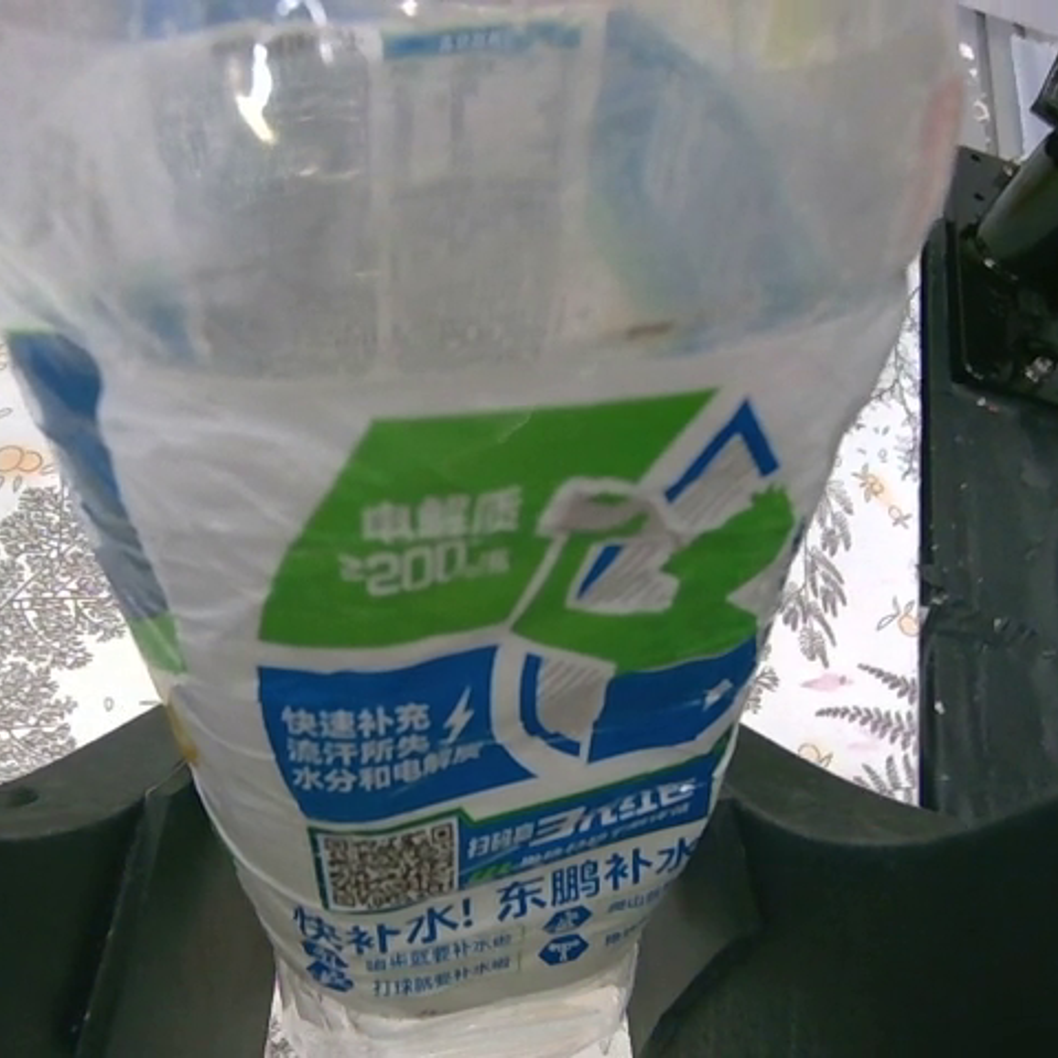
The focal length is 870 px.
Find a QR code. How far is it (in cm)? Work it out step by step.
Position in the image: (373, 871)
Endpoints: (322, 873), (454, 862)
Span in the image = √((454 − 322)² + (873 − 862)²) = 132 px
Real span ≈ 1.0 cm
Depth = focal length × real span / span in the image = 870 × 1.0 / 132 = 6.6 cm
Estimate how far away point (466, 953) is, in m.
0.078
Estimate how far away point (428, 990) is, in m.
0.082
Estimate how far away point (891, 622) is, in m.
0.317
